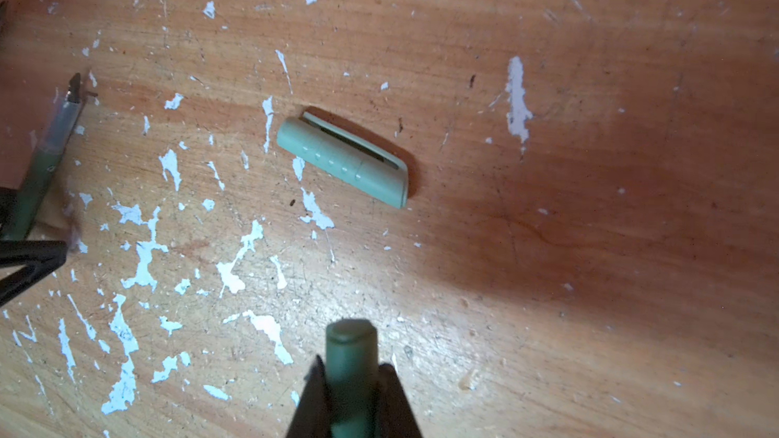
How wide must the gripper open to fit around the green pen cap at (x=359, y=162)?
=> about 1.8 cm
Looking at this picture, how long is the green pen cap at (x=359, y=162)?
=> about 5.6 cm
Along the viewing direction, how far away is the green pen cap at (x=359, y=162)?
=> about 13.7 cm
